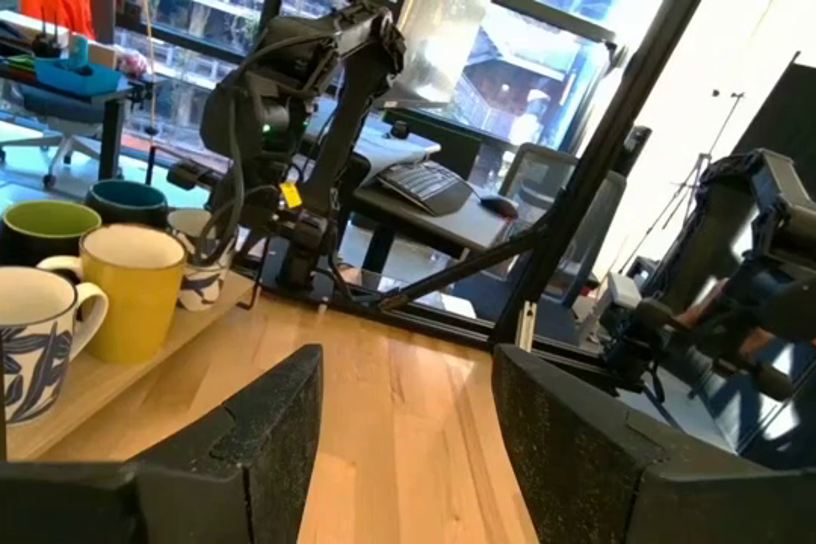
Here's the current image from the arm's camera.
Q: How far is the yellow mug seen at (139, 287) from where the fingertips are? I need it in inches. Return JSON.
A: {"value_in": 16.0}
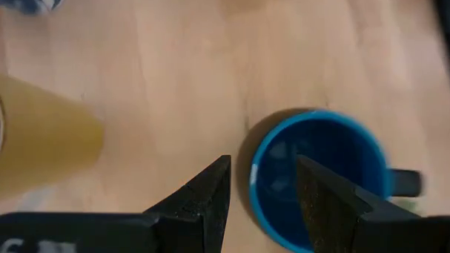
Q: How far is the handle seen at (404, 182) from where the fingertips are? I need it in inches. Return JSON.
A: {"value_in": 9.0}
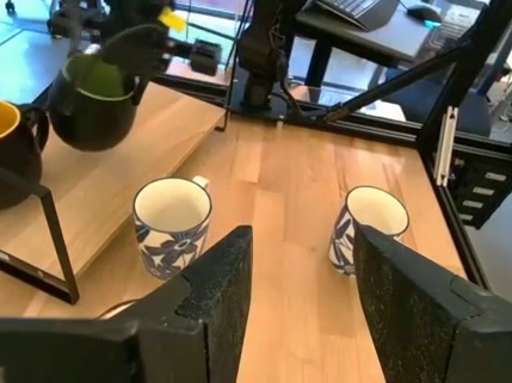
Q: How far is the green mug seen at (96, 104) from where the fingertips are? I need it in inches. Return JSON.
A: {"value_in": 15.5}
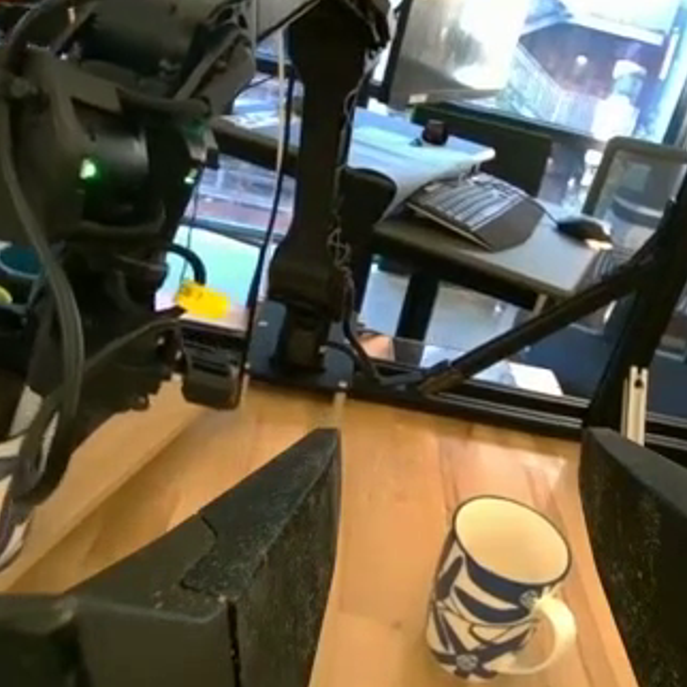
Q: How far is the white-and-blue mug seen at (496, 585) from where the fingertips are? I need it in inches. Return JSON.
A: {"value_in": 14.5}
